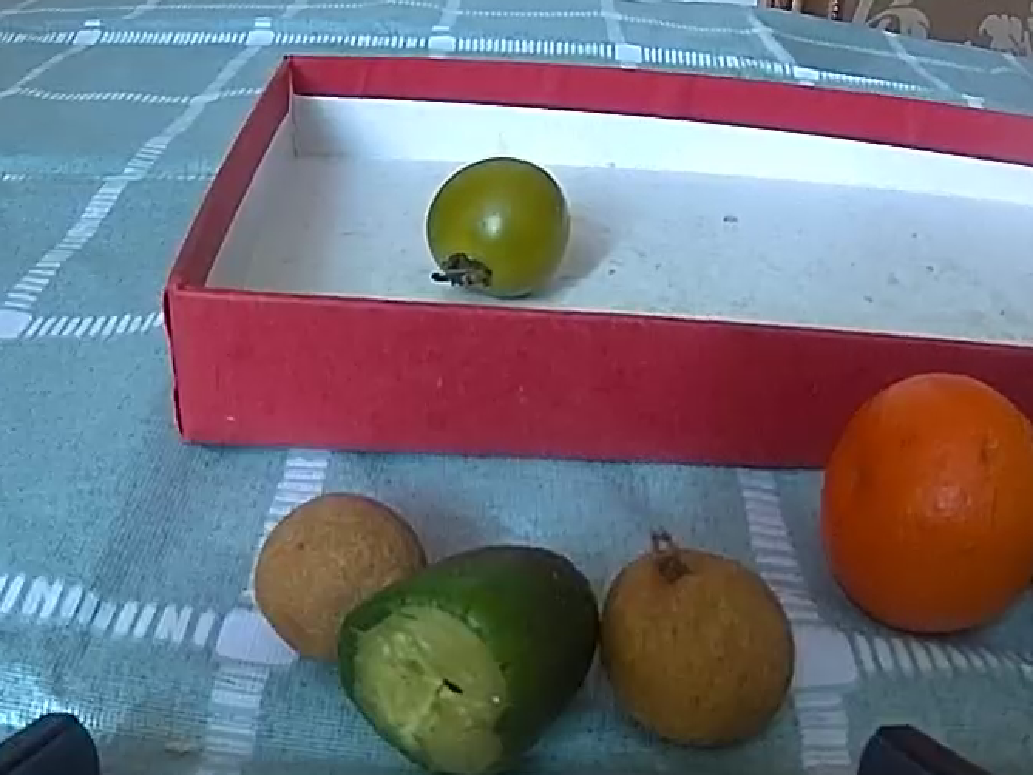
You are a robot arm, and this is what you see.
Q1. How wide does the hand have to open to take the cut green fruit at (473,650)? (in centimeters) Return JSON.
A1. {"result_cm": 3.5}

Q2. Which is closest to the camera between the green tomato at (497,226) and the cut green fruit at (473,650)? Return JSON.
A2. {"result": "cut green fruit"}

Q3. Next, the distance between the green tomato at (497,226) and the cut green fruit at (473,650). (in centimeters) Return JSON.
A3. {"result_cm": 14.3}

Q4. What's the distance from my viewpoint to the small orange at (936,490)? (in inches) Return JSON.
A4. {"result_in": 6.6}

